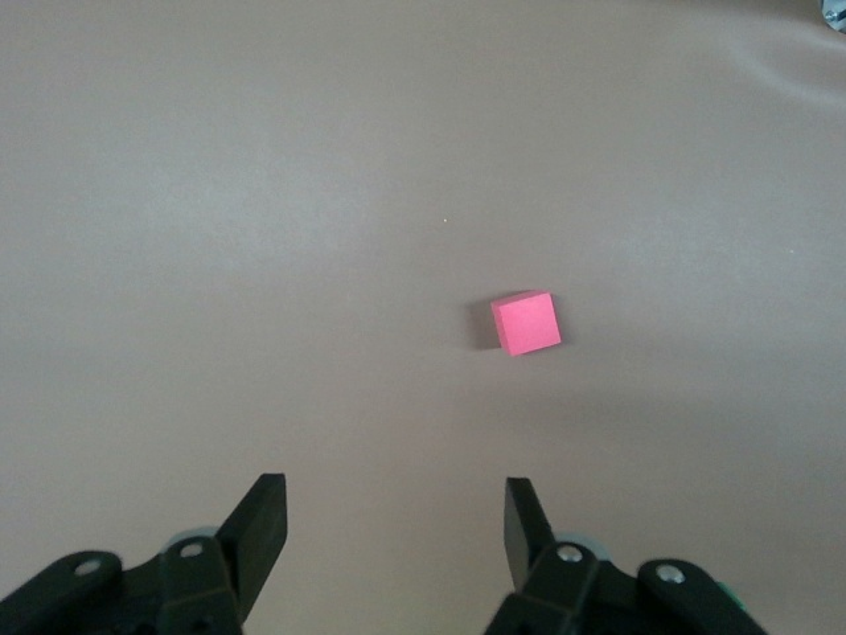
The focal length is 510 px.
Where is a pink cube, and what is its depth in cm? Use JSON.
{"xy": [526, 324], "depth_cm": 57.7}
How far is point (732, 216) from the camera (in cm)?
62.7
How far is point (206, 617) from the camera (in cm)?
8.5
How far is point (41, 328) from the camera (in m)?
0.62
